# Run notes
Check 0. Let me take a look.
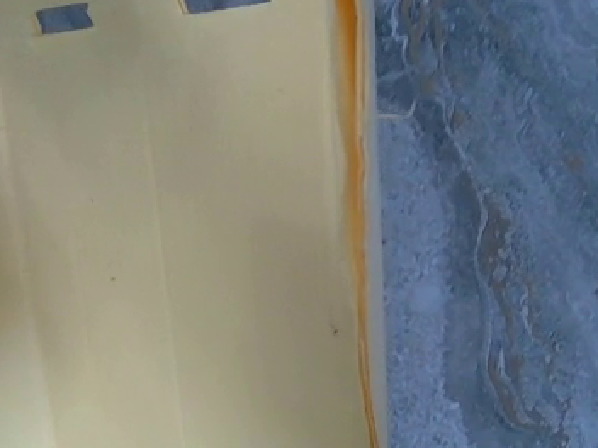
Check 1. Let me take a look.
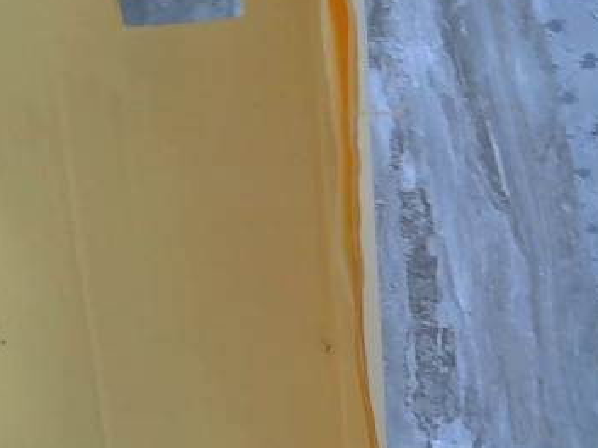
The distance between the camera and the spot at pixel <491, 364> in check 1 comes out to 14 inches.
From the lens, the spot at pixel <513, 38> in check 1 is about 14 inches away.
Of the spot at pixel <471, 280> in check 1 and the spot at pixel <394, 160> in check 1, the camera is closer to the spot at pixel <394, 160> in check 1.
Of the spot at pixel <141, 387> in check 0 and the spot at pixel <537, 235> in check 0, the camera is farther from the spot at pixel <537, 235> in check 0.
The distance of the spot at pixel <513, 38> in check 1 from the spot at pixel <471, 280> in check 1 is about 6 inches.
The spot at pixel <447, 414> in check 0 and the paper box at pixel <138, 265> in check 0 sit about 5 inches from each other.
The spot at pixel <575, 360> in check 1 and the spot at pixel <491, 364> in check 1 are 6 inches apart.
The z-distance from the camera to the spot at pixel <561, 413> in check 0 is 9 inches.
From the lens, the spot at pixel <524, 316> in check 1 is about 15 inches away.
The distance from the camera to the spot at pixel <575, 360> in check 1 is 18 inches.
